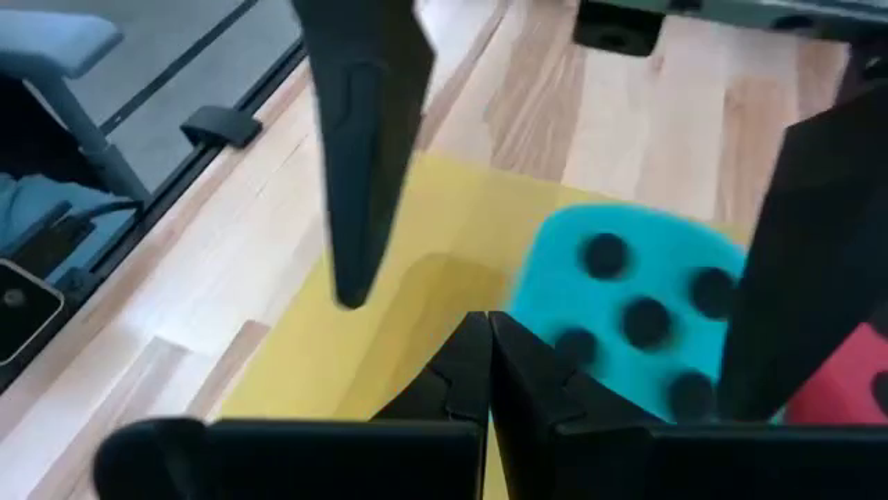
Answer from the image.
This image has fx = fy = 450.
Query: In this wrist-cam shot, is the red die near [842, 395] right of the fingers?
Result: Yes
